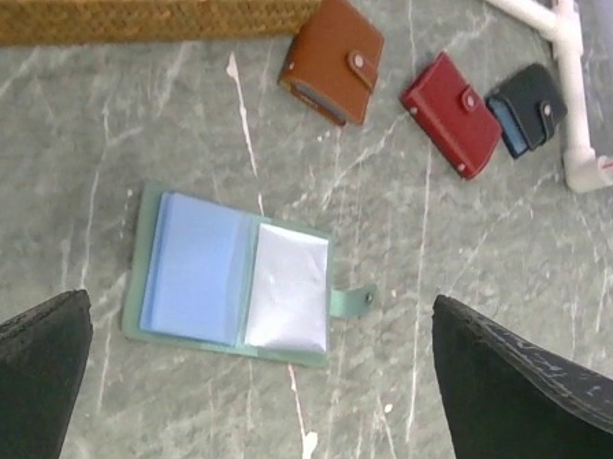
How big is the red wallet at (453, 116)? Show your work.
True size ≈ 10.6 cm
Edge pixels: (421, 75), (488, 159)
Size in the image = √((488 − 421)² + (159 − 75)²) = 107 px
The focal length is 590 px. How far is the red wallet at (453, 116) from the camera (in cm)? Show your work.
Depth = focal length × true size / size in the image = 590 × 10.6 / 107 = 58.4 cm
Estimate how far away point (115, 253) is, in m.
0.383
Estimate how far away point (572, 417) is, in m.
0.077
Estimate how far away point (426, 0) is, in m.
0.610
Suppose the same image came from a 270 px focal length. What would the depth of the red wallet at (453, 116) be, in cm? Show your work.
Depth = focal length × true size / size in the image = 270 × 10.6 / 107 = 26.7 cm
